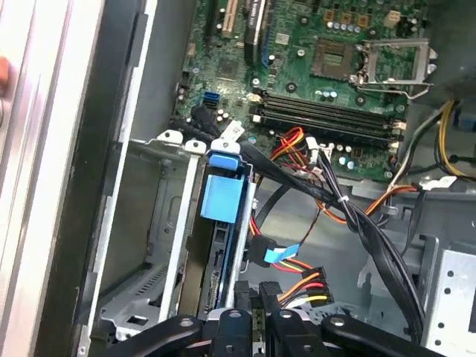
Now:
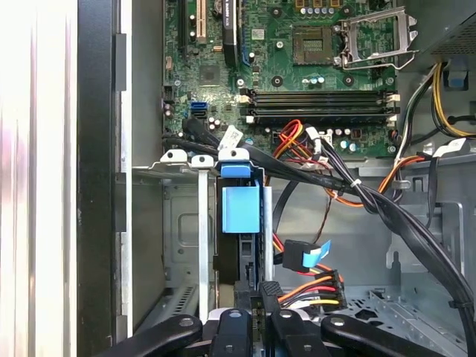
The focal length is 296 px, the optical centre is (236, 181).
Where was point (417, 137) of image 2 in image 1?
[416, 168]
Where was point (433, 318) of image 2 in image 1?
hidden
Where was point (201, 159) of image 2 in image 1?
[195, 144]
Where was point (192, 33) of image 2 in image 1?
[218, 26]
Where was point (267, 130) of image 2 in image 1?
[271, 132]
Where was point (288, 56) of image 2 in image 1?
[307, 66]
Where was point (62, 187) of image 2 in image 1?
[69, 147]
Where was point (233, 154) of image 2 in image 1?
[225, 145]
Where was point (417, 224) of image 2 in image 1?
[392, 249]
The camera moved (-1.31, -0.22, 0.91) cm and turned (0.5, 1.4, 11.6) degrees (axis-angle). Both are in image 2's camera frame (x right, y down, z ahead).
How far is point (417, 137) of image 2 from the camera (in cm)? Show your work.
Match in image 1: (416, 168)
Lens distortion: small
With the camera's turn undone = (416, 168) rotated by (-0.5, -1.4, -11.6) degrees = (400, 136)
Shift in x = 400 - 417 = -17 px
Pixels from centre = 400 - 236 = 164 px
Depth = (focal length × move right - pixels from centre × move ahead) / shift = (296 × (-1.31) - 164 × 0.91) / (-17) = (-387.76 - 149.24) / (-17) = -537 / (-17) = 31.6 cm
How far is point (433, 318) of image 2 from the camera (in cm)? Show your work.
Match in image 1: hidden, so can't triangulate
Estimated depth ≈ 25.6 cm
